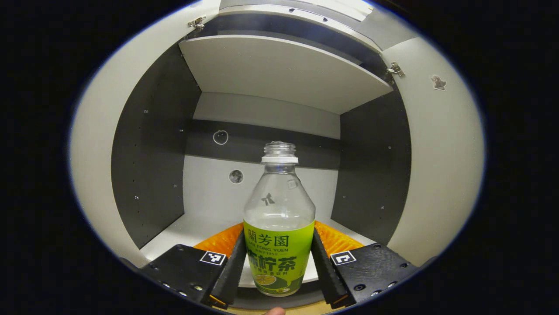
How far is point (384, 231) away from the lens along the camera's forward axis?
0.198 meters

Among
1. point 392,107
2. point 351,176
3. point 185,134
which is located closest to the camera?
point 392,107

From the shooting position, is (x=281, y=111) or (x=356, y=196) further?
(x=281, y=111)

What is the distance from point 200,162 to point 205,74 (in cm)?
26.0

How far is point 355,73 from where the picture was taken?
0.210 metres

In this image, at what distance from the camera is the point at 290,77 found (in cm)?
27.0

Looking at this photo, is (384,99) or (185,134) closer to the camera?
(384,99)

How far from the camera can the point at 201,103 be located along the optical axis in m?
0.326

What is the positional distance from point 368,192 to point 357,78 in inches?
12.06

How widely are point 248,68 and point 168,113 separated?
0.647 feet

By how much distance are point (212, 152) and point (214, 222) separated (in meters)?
0.226

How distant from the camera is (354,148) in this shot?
0.360m

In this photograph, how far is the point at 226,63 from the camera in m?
0.216

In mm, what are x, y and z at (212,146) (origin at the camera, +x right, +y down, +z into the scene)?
(-176, -38, 334)

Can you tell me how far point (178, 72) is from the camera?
0.168 m

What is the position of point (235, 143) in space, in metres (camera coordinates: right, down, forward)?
(-0.113, -0.046, 0.348)

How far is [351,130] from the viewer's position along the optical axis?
1.241 feet

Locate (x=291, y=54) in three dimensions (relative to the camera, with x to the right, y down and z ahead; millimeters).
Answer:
(22, -222, 190)

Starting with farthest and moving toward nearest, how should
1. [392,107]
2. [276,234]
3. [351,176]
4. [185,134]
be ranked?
[351,176], [185,134], [392,107], [276,234]

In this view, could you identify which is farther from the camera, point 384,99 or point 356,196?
point 356,196

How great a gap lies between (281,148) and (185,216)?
1.285ft

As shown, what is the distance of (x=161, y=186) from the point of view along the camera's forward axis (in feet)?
0.657

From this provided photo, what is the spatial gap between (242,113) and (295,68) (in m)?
0.193
